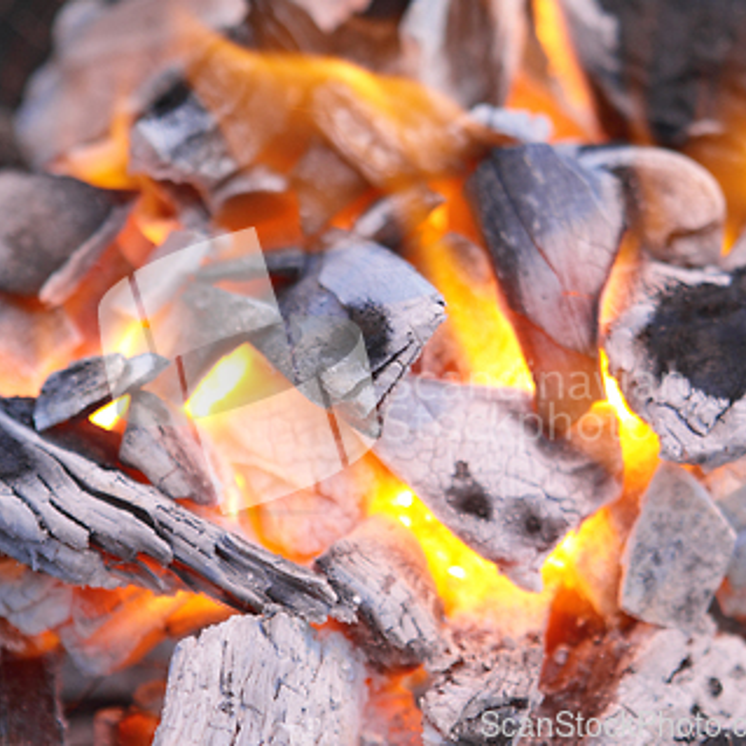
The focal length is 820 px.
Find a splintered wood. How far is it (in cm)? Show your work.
Location: (492, 471)
Opposite edges: (394, 401), (574, 527)
Span in pixels = √((574 − 394)² + (527 − 401)²) = 220 px
Physical span ≈ 6.7 cm
Distance from the camera = focal length × physical span ÷ span in pixels = 820 × 6.7 ÷ 220 = 25.0 cm
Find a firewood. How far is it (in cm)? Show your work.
Location: (550, 263)
Opposite edges: (534, 146), (574, 422)
Span in pixels = √((574 − 534)² + (422 − 146)²) = 279 px
Physical span ≈ 8.7 cm
Distance from the camera = focal length × physical span ÷ span in pixels = 820 × 8.7 ÷ 279 = 25.6 cm
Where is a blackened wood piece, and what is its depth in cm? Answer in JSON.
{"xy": [705, 344], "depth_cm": 24.4}
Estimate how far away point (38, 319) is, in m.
0.28
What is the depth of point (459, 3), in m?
0.29
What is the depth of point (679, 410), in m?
0.24
